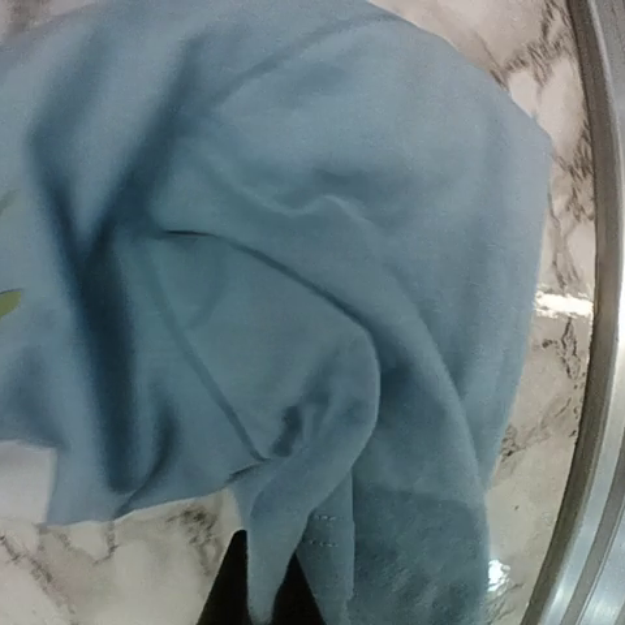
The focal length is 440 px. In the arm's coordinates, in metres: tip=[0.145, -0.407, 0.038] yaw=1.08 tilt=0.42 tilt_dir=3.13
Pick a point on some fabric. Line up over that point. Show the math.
Fabric: pixel (193, 248)
Spot straight below the gripper: (278, 507)
Error right in the picture ≈ -0.021 m
Error up in the picture ≈ 0.071 m
Picture right, in the arm's axes = (cos(yaw), sin(yaw)) = (cos(1.08), sin(1.08)) = (0.471, 0.882)
Picture up, in the arm's axes = (-sin(yaw), cos(yaw)) = (-0.882, 0.471)
Move = error right × picture right + error up × picture up = -0.021 × (0.471, 0.882) + 0.071 × (-0.882, 0.471) = (-0.073, 0.015) m
New position = tip + move = (0.145, -0.407) + (-0.073, 0.015) = (0.072, -0.392) m
Length of the move = √((-0.073)² + 0.015²) = 0.075 m
Lined up before the move (within 0.02 m)? 0.075 ≥ 0.02, so no
